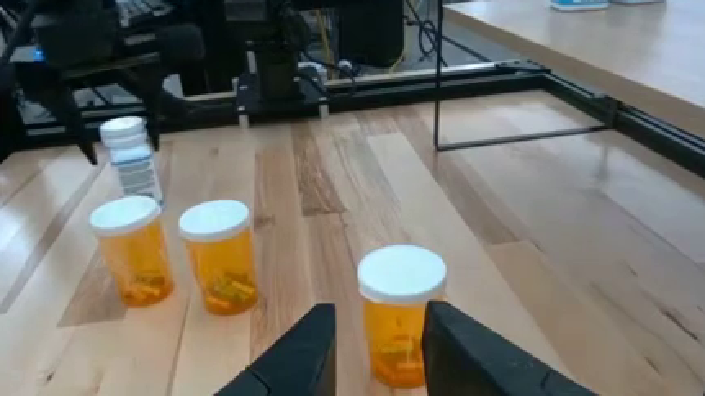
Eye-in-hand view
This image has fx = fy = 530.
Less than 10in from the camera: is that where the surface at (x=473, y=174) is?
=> no
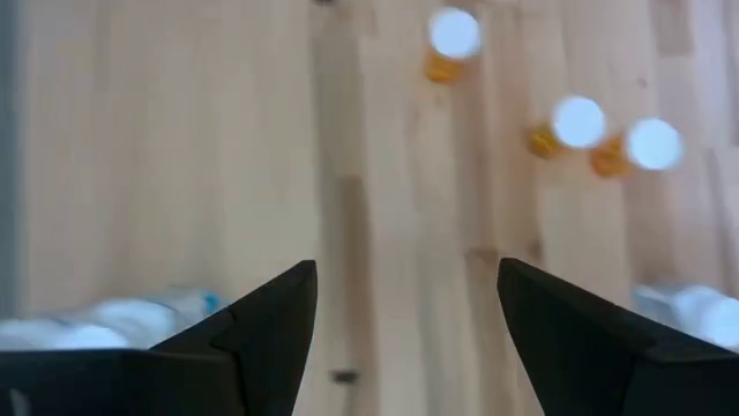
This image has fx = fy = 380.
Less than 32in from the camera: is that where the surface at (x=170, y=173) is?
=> yes
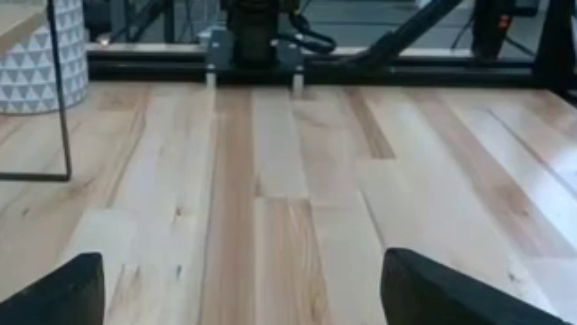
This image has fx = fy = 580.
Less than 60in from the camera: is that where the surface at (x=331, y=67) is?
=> yes
